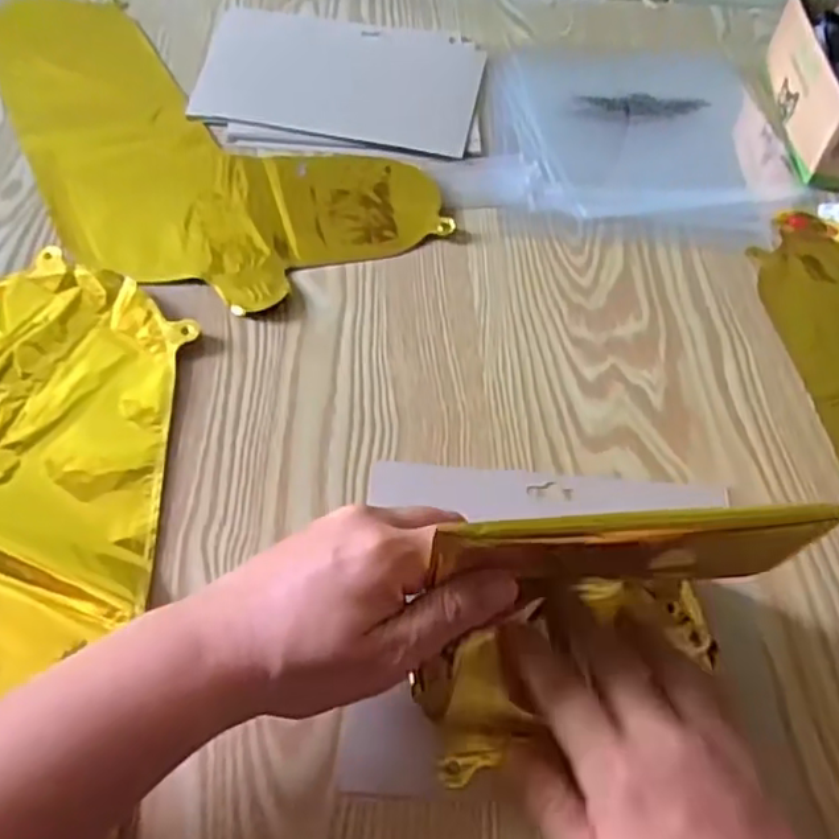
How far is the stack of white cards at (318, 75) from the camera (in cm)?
65.1
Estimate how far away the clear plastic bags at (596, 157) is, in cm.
64.8
